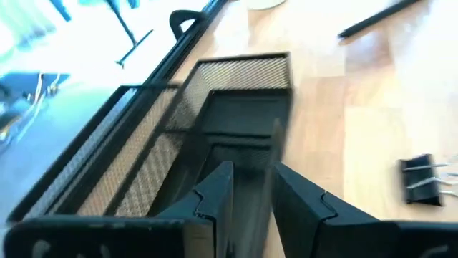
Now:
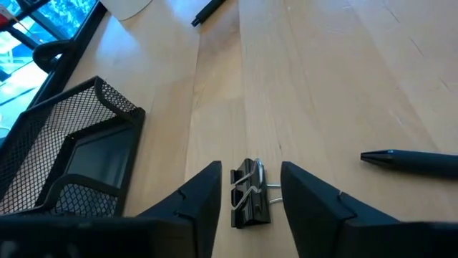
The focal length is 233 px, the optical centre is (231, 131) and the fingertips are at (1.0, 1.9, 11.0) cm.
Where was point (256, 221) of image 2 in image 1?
[431, 202]
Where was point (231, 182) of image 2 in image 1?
[401, 167]
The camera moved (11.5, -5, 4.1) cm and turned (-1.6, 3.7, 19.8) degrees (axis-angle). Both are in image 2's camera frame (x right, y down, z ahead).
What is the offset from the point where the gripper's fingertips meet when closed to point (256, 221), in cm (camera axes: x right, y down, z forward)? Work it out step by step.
Match in image 1: (431, 202)
Lens distortion: small
Without the rotation = (431, 202) rotated by (1.6, -3.7, -19.8) degrees = (416, 126)
Disparity in x = 416 - 256 = 160 px
Pixels from centre = 416 - 231 = 185 px
Depth = (focal length * move right - pixels from centre * move ahead) / disparity = (233 * 11.5 - 185 * 4.1) / 160 = (2679.5 - 758.5) / 160 = 1921 / 160 = 12.0 cm
Right of the camera = (x - centre x) * depth / focal length = (256 - 231) * 12.0 / 233 = 1.3 cm
Down from the camera = (y - centre y) * depth / focal length = (221 - 131) * 12.0 / 233 = 4.6 cm
From the fingertips = (right, down, depth) - fingertips = (1.3, 4.6, 12.0) - (1.0, 1.9, 11.0) = (0.3, 2.7, 1.0) cm
Would the fingertips close on that exact spot? no
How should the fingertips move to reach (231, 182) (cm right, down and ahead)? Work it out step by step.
Match in image 1: (401, 167)
Lens distortion: small
Without the rotation = (401, 167) rotated by (1.6, -3.7, -19.8) degrees = (380, 105)
Disparity in x = 380 - 231 = 149 px
Pixels from centre = 380 - 231 = 149 px
Depth = (focal length * move right - pixels from centre * move ahead) / disparity = (233 * 11.5 - 149 * 4.1) / 149 = (2679.5 - 610.9) / 149 = 2068.6 / 149 = 13.9 cm
Right of the camera = (x - centre x) * depth / focal length = (231 - 231) * 13.9 / 233 = 0.0 cm
Down from the camera = (y - centre y) * depth / focal length = (182 - 131) * 13.9 / 233 = 3.0 cm
From the fingertips = (right, down, depth) - fingertips = (0.0, 3.0, 13.9) - (1.0, 1.9, 11.0) = (-1.0, 1.1, 2.9) cm
Would the fingertips close on that exact spot? no
